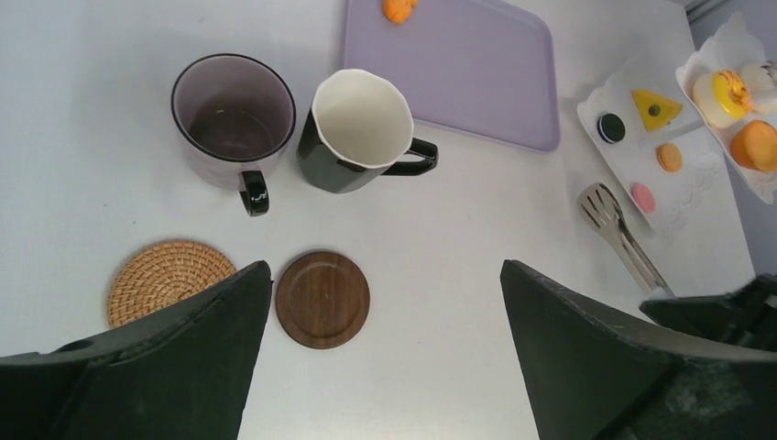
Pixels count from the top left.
In image terms, is the needed movement of the dark wooden coaster located at column 322, row 297 to the left or to the right to align it with the gripper?
[1] right
[2] left
[1] right

If the mauve mug located at column 233, row 100 moves right, does it get farther from the gripper?
[1] No
[2] Yes
[1] No

How must the woven coaster located at column 176, row 268 translate in the camera frame (left/right, up/down, forward/back) to arrive where the lilac tray located at column 465, row 59 is?
[1] 27.6cm left, then 24.9cm up, then 18.0cm forward
[2] 27.6cm right, then 24.9cm up, then 18.0cm forward
[3] 27.6cm left, then 24.9cm down, then 18.0cm forward
[4] 27.6cm right, then 24.9cm down, then 18.0cm forward
[2] 27.6cm right, then 24.9cm up, then 18.0cm forward

Tell me if the dark wooden coaster located at column 322, row 297 is up or down from the lilac tray located at column 465, row 59 in this photo.
[1] down
[2] up
[1] down

Which vertical direction in the frame gets the mauve mug located at column 233, row 100 over to the dark wooden coaster located at column 322, row 297?
[1] up
[2] down
[2] down

